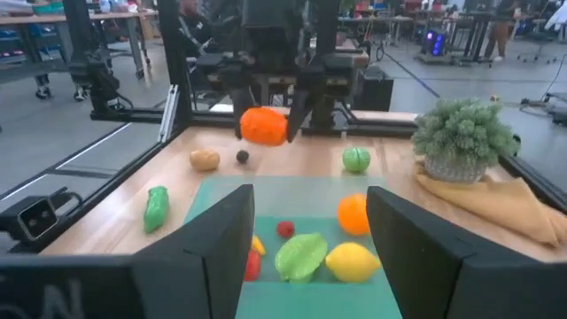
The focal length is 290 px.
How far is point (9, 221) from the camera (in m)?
0.351
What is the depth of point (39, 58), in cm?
380.9
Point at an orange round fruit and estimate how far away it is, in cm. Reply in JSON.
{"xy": [352, 213], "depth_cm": 37.8}
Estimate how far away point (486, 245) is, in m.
0.063
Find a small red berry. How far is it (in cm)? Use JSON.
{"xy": [284, 229], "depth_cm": 38.8}
